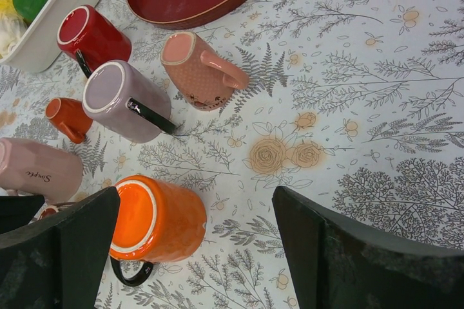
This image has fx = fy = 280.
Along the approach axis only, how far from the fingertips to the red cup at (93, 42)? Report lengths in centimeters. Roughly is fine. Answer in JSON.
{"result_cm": 32}
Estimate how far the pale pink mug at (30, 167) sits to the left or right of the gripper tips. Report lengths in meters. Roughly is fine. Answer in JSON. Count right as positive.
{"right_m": -0.23}
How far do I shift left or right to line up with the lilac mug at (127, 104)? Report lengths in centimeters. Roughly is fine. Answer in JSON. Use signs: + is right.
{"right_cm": -8}
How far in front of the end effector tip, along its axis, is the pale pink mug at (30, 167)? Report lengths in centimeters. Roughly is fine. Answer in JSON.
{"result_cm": 15}
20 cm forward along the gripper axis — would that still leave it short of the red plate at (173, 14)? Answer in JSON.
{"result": true}
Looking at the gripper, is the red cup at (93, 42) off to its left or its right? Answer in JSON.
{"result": "left"}
